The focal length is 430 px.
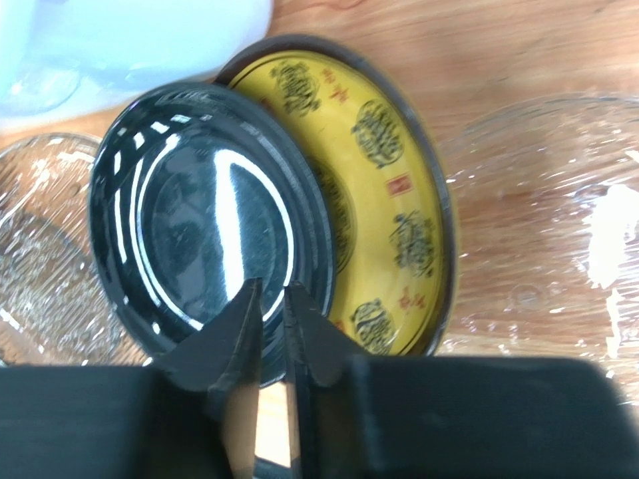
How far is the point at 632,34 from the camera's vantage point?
150 millimetres

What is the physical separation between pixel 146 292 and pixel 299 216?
92 millimetres

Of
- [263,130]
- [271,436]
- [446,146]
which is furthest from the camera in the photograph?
[271,436]

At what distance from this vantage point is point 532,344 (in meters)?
0.18

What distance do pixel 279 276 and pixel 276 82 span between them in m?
0.08

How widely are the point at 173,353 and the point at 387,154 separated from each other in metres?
0.11

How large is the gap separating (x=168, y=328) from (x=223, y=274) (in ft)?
0.15

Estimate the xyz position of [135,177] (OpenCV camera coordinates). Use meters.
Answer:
(-0.085, -0.028, 0.189)

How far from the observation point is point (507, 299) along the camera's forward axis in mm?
185

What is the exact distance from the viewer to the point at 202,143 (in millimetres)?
176

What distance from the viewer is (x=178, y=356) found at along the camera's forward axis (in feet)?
0.26

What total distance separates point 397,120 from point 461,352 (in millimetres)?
107

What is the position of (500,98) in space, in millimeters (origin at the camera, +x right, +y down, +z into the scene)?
(68, -53, 170)

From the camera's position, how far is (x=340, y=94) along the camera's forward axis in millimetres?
164

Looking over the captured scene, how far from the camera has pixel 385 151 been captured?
16.2cm

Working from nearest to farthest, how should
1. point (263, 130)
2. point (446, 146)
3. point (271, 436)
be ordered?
point (263, 130)
point (446, 146)
point (271, 436)

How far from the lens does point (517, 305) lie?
0.603ft

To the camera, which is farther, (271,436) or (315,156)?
(271,436)

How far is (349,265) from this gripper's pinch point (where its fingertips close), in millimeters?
36

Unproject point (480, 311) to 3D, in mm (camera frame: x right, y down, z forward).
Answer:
(68, 30, 191)

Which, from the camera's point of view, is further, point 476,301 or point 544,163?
point 476,301

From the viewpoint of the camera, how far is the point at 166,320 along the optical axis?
203 millimetres

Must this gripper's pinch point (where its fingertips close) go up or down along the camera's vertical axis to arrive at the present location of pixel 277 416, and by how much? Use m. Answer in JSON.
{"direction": "down", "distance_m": 0.090}

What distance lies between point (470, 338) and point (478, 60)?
115 mm

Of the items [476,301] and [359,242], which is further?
[476,301]

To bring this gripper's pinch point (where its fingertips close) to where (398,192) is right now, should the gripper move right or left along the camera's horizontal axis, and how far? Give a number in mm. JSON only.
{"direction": "right", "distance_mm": 46}

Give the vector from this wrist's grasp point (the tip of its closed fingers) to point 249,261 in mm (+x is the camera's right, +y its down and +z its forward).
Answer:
(-13, -7, 32)
